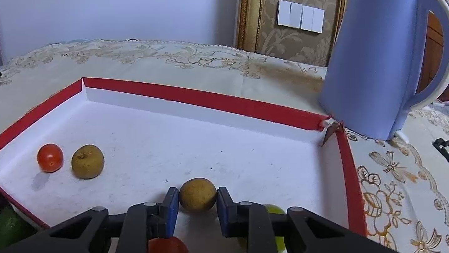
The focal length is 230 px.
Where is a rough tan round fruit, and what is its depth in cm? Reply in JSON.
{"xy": [198, 195], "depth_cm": 13.4}
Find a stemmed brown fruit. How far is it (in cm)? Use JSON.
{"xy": [87, 161], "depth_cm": 17.0}
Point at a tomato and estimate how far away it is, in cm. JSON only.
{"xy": [49, 156], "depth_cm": 17.4}
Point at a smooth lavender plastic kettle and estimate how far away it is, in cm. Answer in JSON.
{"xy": [380, 54], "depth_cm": 20.7}
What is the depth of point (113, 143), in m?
0.222
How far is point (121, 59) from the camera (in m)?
0.442
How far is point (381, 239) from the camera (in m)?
0.135
